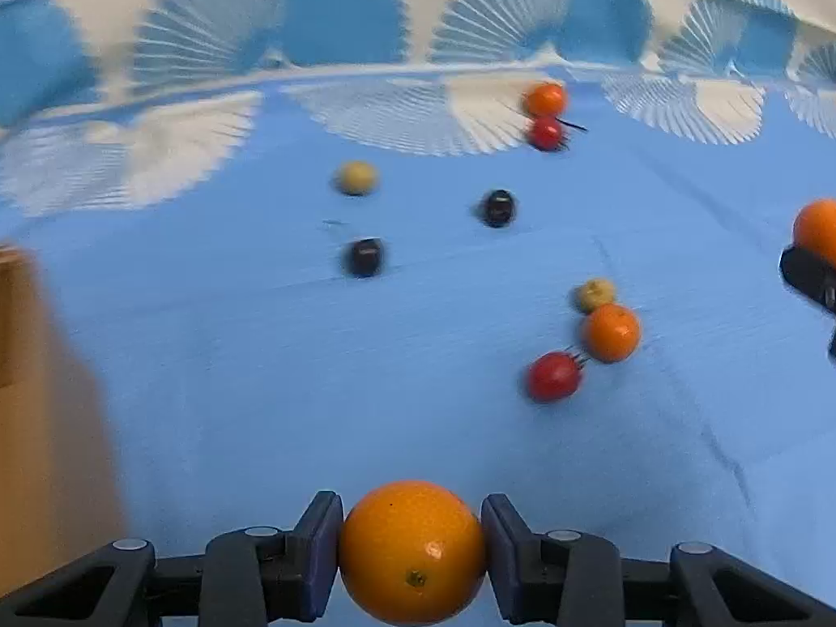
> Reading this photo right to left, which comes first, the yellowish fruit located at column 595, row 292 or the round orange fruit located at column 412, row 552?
The yellowish fruit
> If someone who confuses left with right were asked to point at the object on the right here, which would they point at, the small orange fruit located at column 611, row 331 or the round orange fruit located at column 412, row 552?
The round orange fruit
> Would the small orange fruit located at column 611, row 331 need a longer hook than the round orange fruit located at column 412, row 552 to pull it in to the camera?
Yes
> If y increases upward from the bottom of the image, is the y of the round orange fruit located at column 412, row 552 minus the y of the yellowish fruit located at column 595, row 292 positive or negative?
Negative
